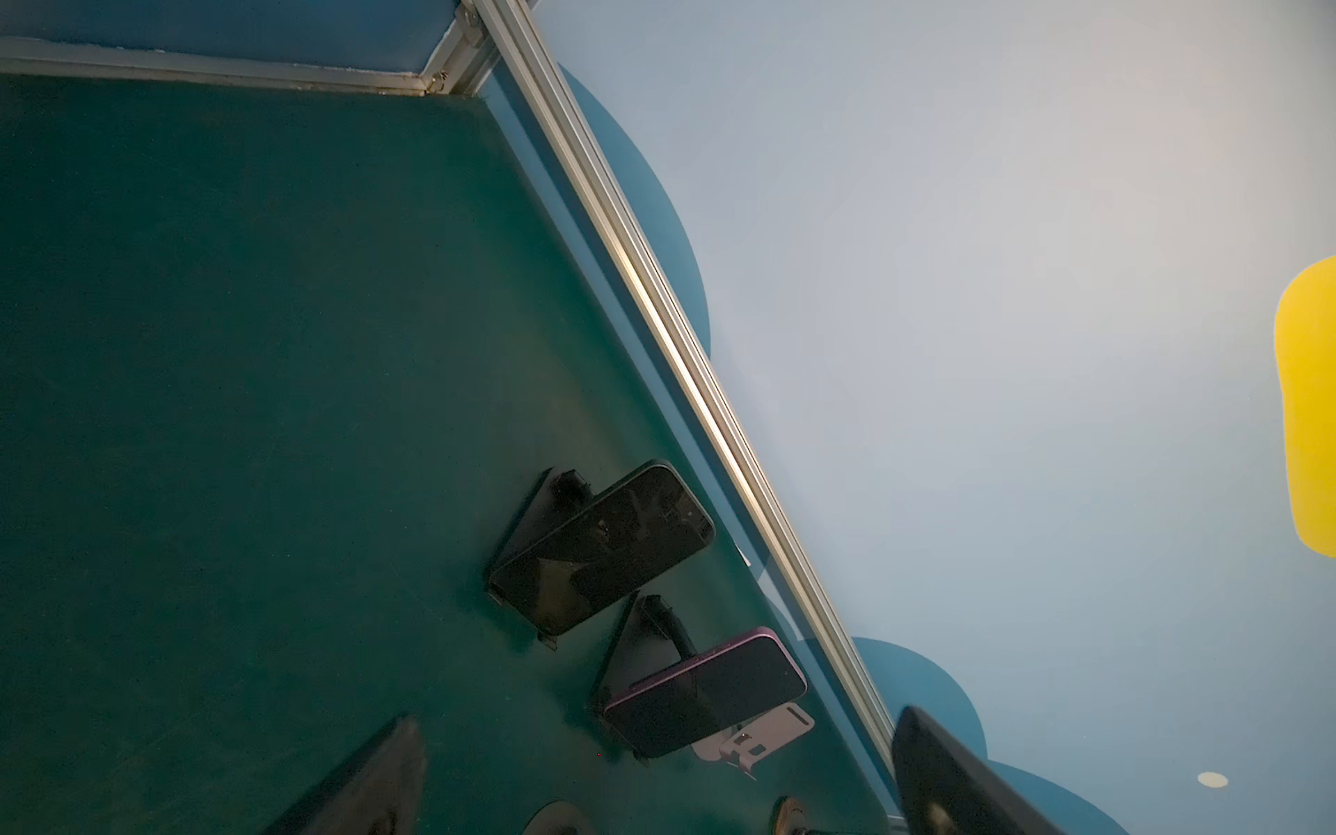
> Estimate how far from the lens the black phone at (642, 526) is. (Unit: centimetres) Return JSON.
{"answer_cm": 29.7}
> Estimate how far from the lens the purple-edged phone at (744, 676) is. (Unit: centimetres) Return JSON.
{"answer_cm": 33.3}
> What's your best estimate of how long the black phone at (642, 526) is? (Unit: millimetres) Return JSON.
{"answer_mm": 144}
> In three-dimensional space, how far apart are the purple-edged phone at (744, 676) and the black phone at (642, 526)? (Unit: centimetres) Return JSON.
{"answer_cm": 13.2}
